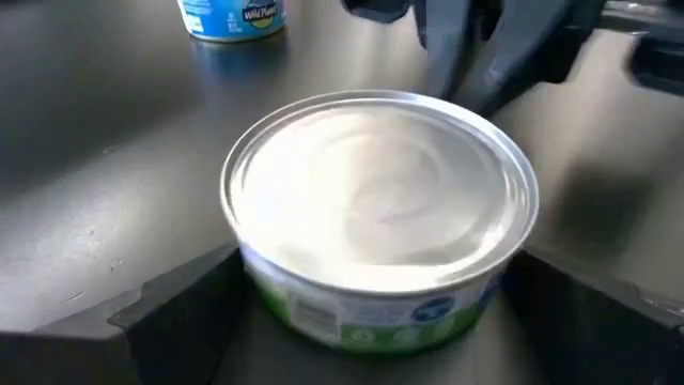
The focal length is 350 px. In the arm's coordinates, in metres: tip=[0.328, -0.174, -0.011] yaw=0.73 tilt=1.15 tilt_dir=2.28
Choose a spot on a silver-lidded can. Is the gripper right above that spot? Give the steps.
Silver-lidded can: at (381, 196)
Spot straight below the gripper: (377, 256)
Error right in the image ~ -0.003 m
Error up in the image ~ -0.003 m
Image right, in the arm's axes = (cos(yaw), sin(yaw)) = (cos(0.73), sin(0.73)) = (0.745, 0.667)
Image up, in the arm's axes = (-sin(yaw), cos(yaw)) = (-0.667, 0.745)
Move = error right * image right + error up * image up = -0.003 * (0.745, 0.667) + (-0.003) * (-0.667, 0.745) = (0.000, -0.004) m
New position = tip + move = (0.328, -0.174) + (0.000, -0.004) = (0.328, -0.178) m
Distance to move = sqrt(0.000**2 + (-0.004)**2) = 0.004 m
Lined up (within 0.02 m)? 0.004 < 0.02, so yes
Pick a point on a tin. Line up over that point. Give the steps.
Tin: at (221, 20)
Spot straight below the gripper: (377, 256)
Error right in the image ~ -0.100 m
Error up in the image ~ 0.198 m
Image right, in the arm's axes = (cos(yaw), sin(yaw)) = (cos(0.73), sin(0.73)) = (0.745, 0.667)
Image up, in the arm's axes = (-sin(yaw), cos(yaw)) = (-0.667, 0.745)
Move = error right * image right + error up * image up = -0.100 * (0.745, 0.667) + 0.198 * (-0.667, 0.745) = (-0.207, 0.081) m
New position = tip + move = (0.328, -0.174) + (-0.207, 0.081) = (0.121, -0.093) m
Distance to move = sqrt((-0.207)**2 + 0.081**2) = 0.222 m
Lined up already (within 0.02 m)? 0.222 >= 0.02, so no
